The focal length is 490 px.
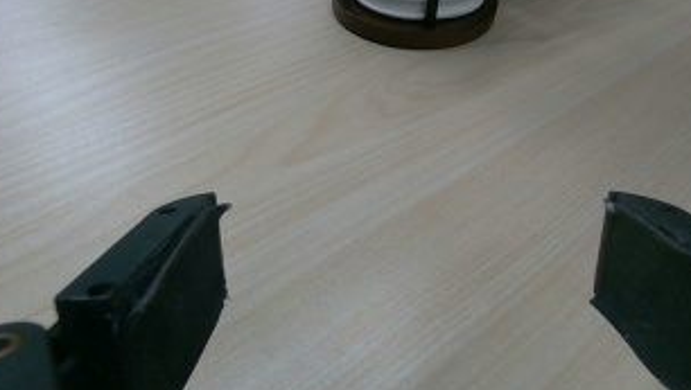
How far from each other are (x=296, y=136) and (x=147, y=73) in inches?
3.78

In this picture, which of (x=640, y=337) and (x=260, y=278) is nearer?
(x=640, y=337)

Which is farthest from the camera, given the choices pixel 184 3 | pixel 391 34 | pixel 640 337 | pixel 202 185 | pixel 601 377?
pixel 184 3

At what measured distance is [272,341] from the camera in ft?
0.52

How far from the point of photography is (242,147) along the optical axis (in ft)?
0.73

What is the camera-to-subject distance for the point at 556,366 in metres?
0.15

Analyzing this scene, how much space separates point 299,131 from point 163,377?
0.544ft

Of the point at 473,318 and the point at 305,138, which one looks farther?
the point at 305,138

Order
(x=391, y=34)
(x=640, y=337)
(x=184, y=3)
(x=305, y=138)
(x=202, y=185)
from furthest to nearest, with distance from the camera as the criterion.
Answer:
1. (x=184, y=3)
2. (x=391, y=34)
3. (x=305, y=138)
4. (x=202, y=185)
5. (x=640, y=337)

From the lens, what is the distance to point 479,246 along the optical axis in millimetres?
186

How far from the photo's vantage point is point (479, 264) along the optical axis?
180 millimetres

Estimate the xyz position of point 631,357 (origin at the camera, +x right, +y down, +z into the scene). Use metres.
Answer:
(0.093, 0.053, 0.155)

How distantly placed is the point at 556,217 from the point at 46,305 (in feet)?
0.62

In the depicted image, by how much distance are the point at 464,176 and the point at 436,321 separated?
7.3cm

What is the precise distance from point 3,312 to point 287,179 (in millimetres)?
107

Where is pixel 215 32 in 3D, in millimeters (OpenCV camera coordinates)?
(-77, -97, 295)

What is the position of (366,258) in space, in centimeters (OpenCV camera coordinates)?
(0.8, 2.3, 18.2)

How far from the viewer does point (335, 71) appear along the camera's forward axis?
0.879 feet

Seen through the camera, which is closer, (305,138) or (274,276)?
(274,276)

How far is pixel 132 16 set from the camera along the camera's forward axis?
12.01 inches

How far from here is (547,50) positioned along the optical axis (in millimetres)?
288

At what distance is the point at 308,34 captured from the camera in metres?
0.29

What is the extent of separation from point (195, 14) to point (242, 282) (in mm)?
206
